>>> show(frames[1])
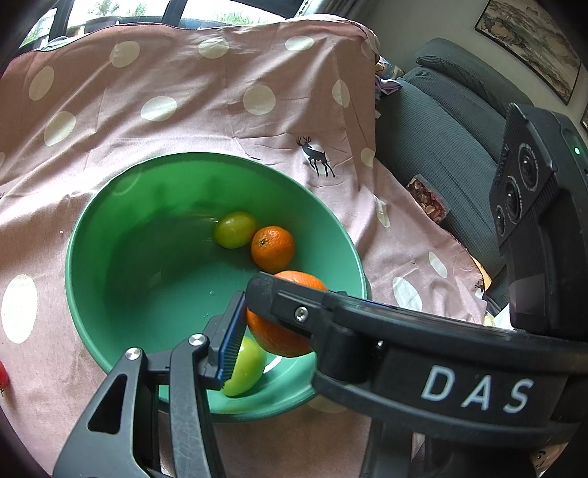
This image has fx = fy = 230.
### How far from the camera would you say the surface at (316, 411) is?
143mm.

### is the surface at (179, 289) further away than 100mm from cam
Yes.

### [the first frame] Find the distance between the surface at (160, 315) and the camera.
148mm.

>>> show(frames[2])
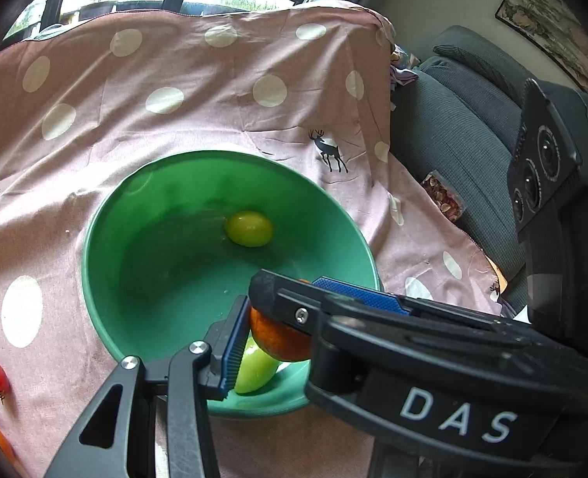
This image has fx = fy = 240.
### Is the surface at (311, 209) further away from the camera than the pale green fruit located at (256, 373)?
Yes.

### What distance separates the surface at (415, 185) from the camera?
493mm.

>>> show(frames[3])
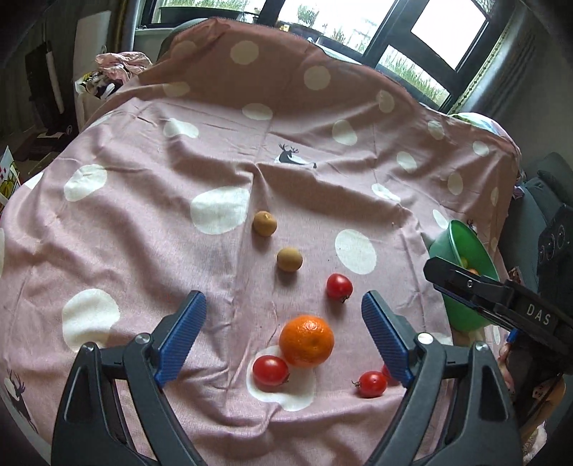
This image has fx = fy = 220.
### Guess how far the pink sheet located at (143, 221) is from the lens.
187mm.

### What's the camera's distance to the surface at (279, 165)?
279mm.

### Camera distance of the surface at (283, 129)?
398mm.

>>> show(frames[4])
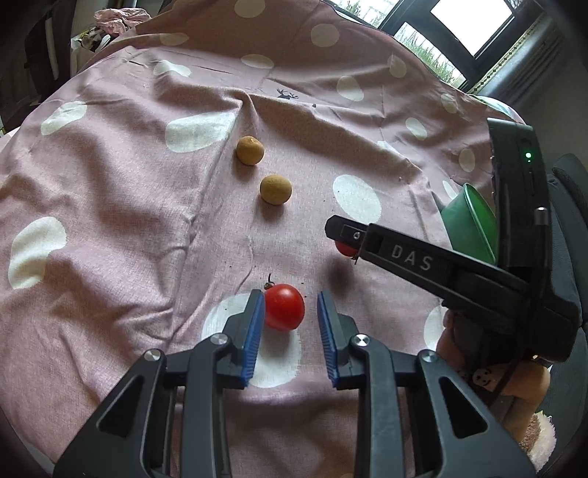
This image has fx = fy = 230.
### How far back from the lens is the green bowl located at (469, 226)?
208mm.

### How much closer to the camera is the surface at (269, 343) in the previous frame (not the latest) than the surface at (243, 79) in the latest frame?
102mm.

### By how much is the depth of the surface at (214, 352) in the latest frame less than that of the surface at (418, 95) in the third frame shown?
952mm.

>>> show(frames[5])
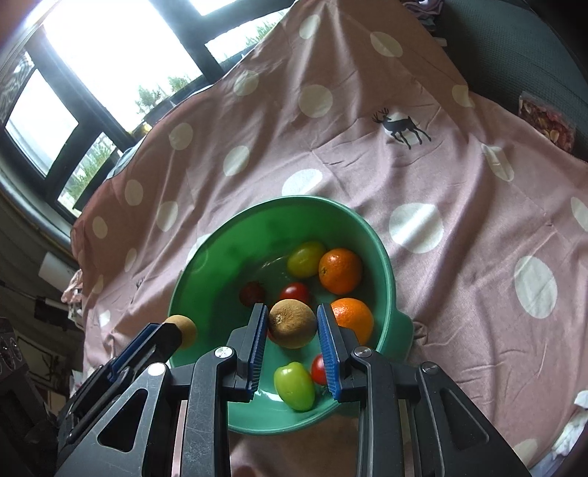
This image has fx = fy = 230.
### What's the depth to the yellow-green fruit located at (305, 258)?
222mm.

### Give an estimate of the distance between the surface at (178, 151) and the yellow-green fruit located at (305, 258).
430mm.

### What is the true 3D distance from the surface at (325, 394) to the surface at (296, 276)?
120mm.

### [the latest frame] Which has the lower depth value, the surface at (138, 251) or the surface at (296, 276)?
The surface at (296, 276).

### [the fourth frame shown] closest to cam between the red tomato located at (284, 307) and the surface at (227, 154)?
The red tomato located at (284, 307).

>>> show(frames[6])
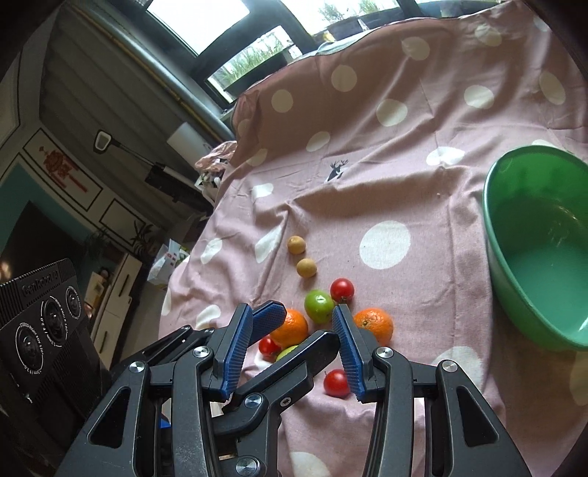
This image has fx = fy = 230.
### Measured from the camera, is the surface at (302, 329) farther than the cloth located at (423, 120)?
No.

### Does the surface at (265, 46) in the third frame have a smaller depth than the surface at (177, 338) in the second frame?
No.

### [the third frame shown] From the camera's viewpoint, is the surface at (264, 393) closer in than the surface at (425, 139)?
Yes.

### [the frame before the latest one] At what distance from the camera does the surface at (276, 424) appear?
115mm.

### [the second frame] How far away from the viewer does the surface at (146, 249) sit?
174mm.

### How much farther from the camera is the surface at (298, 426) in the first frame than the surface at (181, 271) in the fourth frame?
21mm.

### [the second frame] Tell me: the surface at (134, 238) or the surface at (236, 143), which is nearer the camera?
The surface at (134, 238).

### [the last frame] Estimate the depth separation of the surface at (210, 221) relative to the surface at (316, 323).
341mm.

